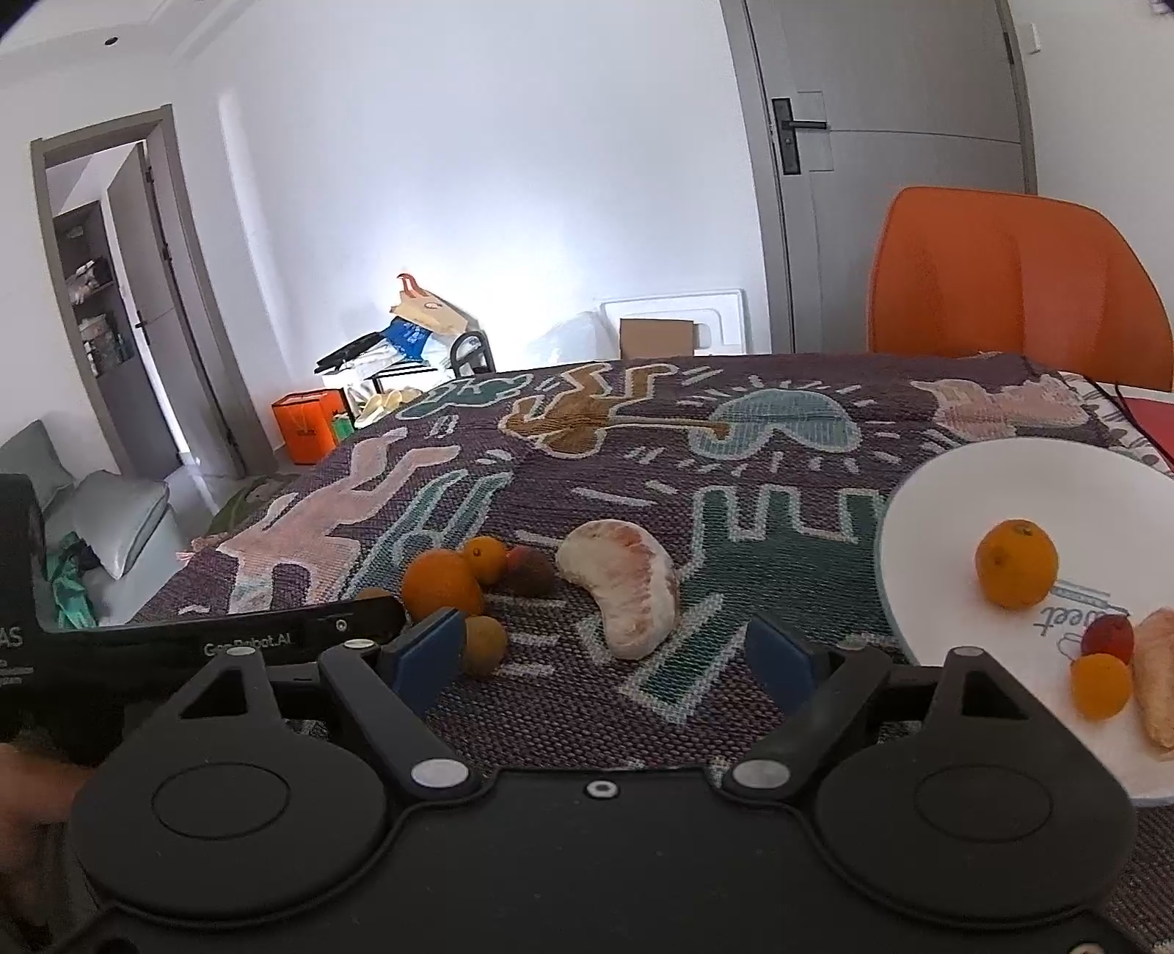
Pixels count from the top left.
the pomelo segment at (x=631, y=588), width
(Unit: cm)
Approx. 3.8 cm.
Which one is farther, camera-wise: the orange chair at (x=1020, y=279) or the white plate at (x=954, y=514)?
The orange chair.
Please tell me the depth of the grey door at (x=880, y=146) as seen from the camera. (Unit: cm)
Approx. 118.6 cm.
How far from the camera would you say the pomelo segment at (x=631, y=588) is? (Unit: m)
Approx. 0.233 m.
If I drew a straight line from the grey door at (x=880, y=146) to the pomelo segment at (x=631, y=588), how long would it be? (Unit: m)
Approx. 1.585 m.
